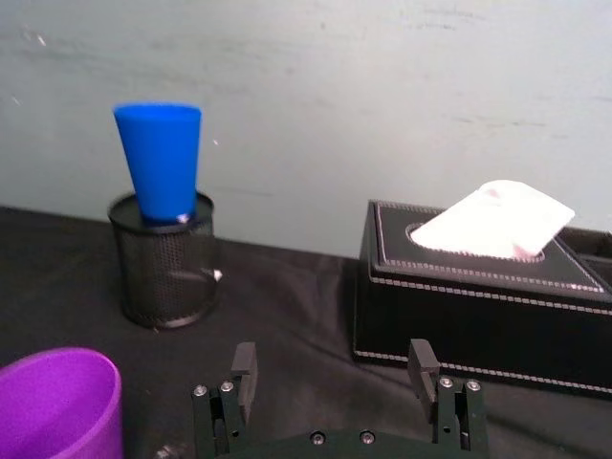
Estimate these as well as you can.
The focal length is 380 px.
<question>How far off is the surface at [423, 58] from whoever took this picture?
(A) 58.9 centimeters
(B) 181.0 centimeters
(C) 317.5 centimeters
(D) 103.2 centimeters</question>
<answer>A</answer>
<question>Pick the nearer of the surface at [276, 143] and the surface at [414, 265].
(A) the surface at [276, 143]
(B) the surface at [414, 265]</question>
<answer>B</answer>
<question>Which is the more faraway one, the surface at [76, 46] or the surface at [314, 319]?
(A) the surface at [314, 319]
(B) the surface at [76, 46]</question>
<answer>B</answer>
